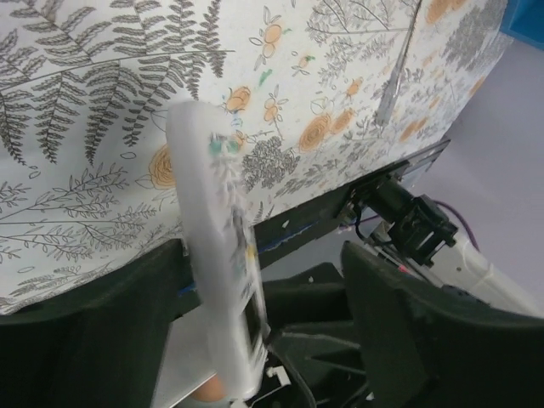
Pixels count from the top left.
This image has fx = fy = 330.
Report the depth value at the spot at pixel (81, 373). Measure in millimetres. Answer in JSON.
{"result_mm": 68}
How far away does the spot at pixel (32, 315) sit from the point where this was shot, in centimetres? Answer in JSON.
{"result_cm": 6.4}
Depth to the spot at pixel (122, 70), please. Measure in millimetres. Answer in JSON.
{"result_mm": 151}
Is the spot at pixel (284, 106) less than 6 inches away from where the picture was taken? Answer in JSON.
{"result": false}
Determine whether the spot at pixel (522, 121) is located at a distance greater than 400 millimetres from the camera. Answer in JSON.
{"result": true}
